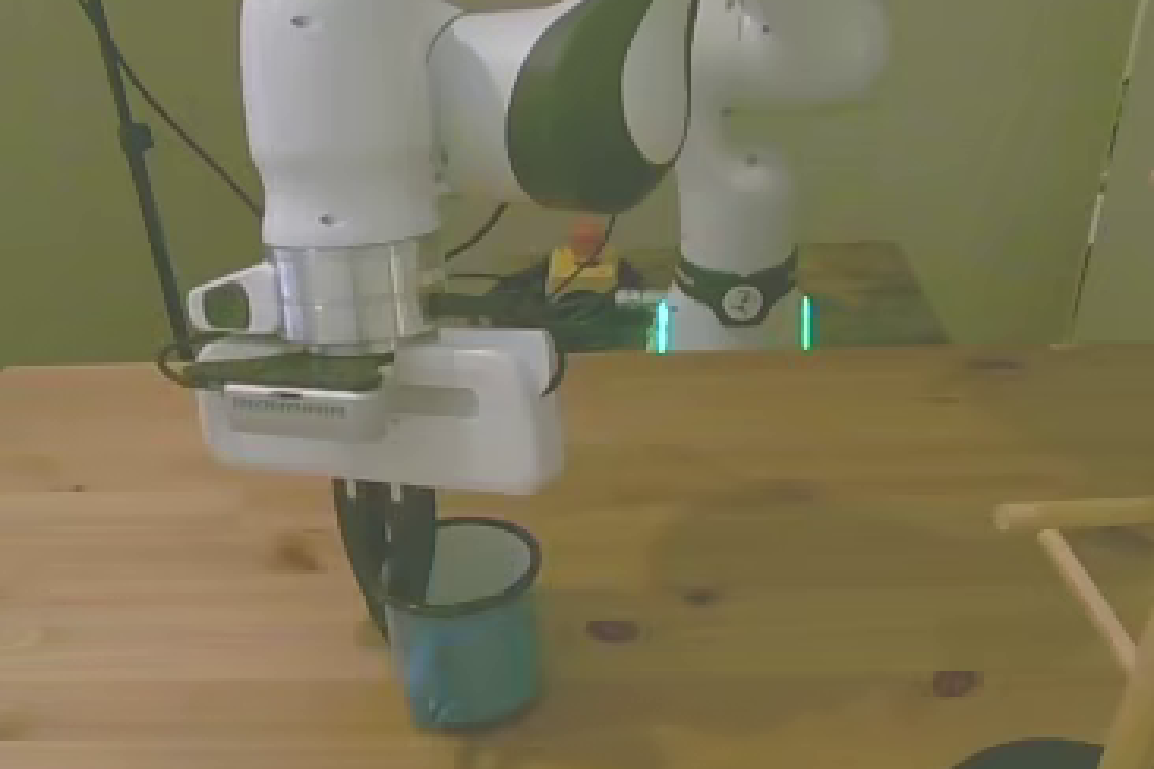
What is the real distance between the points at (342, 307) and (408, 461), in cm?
8.8
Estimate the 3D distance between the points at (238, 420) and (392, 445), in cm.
9.4
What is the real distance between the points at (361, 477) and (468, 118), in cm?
19.0
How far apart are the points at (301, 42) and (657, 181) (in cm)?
17.8
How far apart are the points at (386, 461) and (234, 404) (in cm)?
9.3
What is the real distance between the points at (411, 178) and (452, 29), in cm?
8.9
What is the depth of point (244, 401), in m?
0.658
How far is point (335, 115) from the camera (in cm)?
55.6
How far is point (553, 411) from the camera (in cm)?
61.6
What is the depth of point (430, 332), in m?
0.612
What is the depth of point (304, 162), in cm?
56.5
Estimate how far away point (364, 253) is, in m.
0.578
